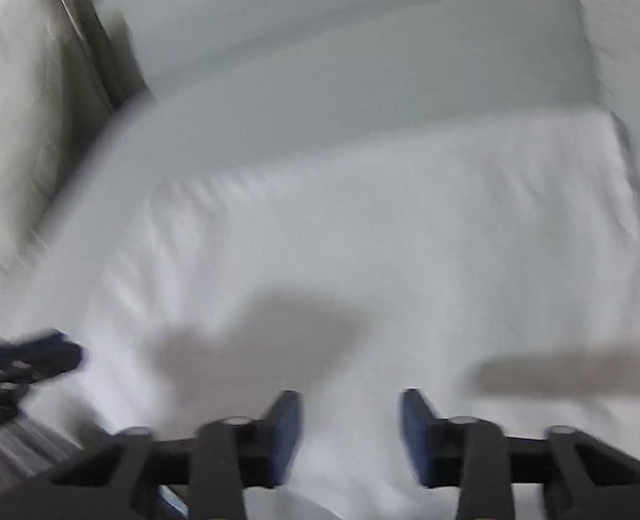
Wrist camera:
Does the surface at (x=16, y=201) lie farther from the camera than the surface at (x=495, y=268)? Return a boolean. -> True
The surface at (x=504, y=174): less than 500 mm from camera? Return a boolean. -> True
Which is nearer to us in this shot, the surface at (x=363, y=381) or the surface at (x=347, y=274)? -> The surface at (x=363, y=381)
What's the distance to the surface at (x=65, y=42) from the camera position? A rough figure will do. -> Roughly 695 mm
